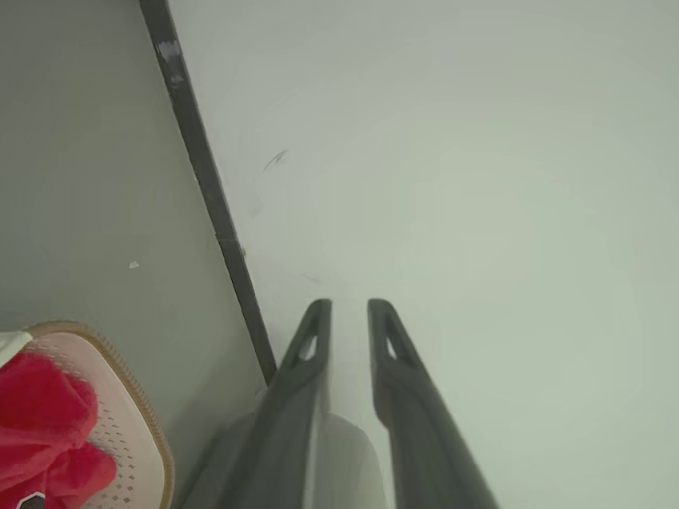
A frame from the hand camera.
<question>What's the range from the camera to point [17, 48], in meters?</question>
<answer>0.444m.</answer>
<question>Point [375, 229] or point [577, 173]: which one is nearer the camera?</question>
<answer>Point [577, 173].</answer>
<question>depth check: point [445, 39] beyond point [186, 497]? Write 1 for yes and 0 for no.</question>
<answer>0</answer>
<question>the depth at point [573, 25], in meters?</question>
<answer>0.520m.</answer>
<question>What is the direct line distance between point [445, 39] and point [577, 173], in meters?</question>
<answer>0.300m.</answer>
